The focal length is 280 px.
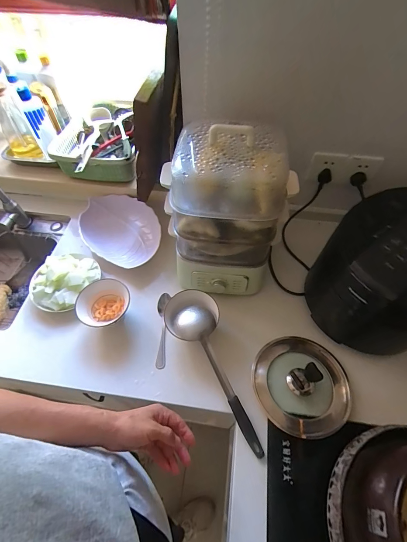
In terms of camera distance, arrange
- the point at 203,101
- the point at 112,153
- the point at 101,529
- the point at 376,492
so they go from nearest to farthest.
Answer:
the point at 101,529
the point at 376,492
the point at 203,101
the point at 112,153

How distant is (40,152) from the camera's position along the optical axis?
858 millimetres

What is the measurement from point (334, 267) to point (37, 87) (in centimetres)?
91.1

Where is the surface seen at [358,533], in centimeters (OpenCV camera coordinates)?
(22.9, 38.9, 41.2)

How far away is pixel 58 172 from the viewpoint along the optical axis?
815 mm

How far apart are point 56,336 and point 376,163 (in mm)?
888

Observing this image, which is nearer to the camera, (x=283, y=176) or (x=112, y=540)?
(x=112, y=540)

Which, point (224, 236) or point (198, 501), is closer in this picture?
point (224, 236)

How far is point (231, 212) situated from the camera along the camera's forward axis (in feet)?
1.720

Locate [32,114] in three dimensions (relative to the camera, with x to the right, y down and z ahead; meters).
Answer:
(-0.456, -0.416, 0.740)

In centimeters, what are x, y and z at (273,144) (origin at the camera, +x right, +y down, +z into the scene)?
(12.9, -23.5, 51.4)

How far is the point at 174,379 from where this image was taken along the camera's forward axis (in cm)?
61.0

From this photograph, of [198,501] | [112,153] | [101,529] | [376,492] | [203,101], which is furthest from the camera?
[198,501]

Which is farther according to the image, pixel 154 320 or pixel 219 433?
pixel 219 433

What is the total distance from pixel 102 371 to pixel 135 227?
40.9 centimetres

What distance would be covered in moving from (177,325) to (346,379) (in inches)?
14.51

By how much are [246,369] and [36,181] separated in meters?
0.798

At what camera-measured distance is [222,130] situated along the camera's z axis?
19.63 inches

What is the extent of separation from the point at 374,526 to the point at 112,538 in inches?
13.22

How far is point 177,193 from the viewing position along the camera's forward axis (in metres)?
0.507

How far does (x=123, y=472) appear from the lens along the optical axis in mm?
410

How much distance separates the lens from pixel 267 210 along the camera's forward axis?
0.517 metres

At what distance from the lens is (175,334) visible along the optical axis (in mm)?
600
